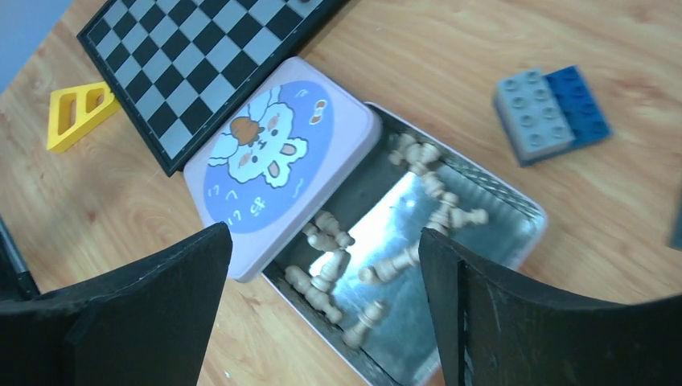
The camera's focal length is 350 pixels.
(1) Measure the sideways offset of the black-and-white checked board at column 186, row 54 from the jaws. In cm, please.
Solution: left 18.0
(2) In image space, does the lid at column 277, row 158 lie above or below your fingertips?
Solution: Above
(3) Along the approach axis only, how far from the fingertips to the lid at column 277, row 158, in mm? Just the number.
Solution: 142
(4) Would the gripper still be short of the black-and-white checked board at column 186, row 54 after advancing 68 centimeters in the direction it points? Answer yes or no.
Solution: No
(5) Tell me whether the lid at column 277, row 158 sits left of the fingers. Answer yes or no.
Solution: Yes
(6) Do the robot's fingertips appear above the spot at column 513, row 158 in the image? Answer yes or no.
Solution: No
